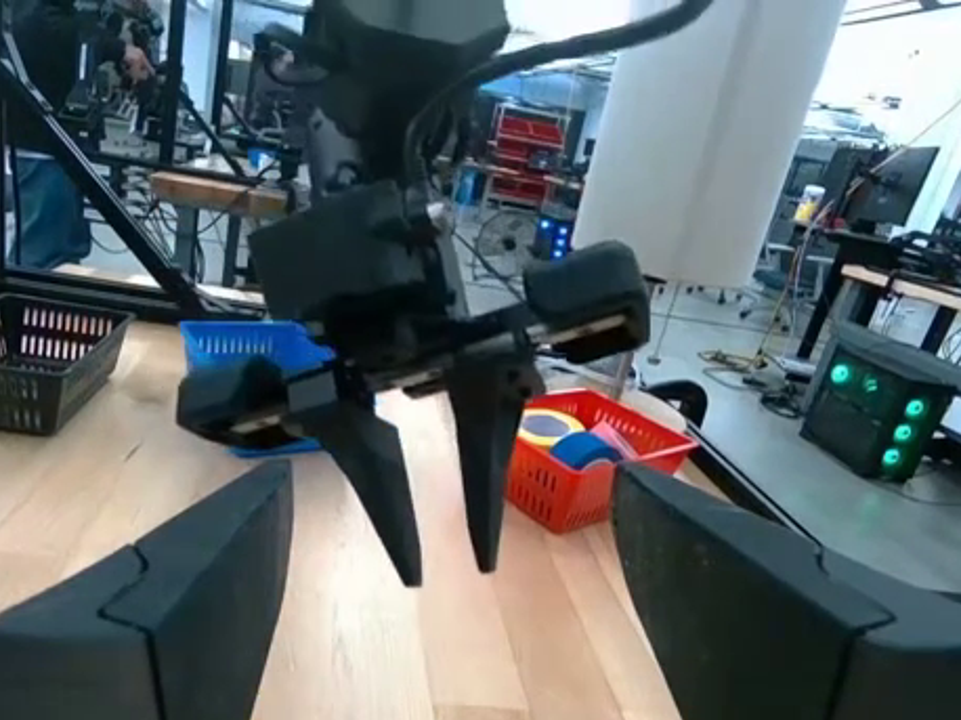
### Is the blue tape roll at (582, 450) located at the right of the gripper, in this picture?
Yes

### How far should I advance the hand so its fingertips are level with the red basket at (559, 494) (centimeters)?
Around 30.3 centimeters to go.

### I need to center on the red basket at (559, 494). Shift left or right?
Right!

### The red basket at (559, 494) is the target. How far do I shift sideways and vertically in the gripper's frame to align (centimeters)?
To center the red basket at (559, 494) on the tool axis, the gripper moves 9.8 centimeters to the right and 17.7 centimeters down.

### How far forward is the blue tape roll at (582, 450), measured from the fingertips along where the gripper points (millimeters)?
I'd say 319 millimeters.

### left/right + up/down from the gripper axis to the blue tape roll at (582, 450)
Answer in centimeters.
The gripper should go 11.5 centimeters to the right and 15.2 centimeters down.

